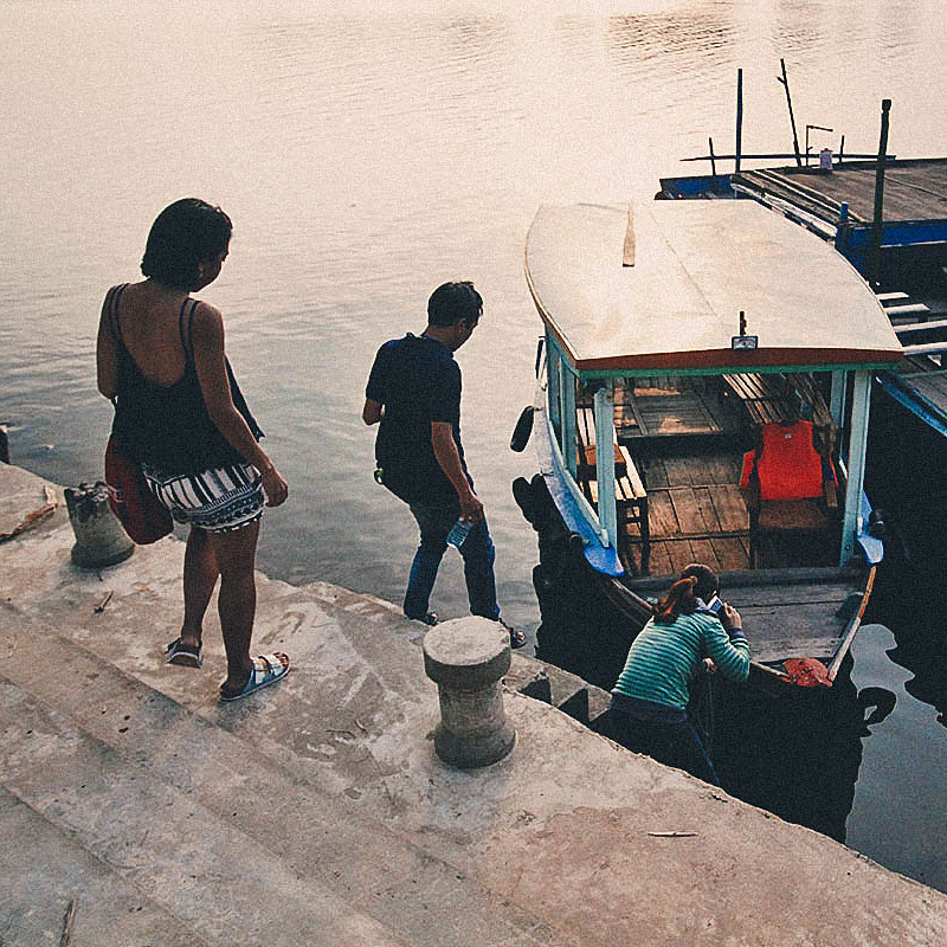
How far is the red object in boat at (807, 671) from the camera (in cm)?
720.7
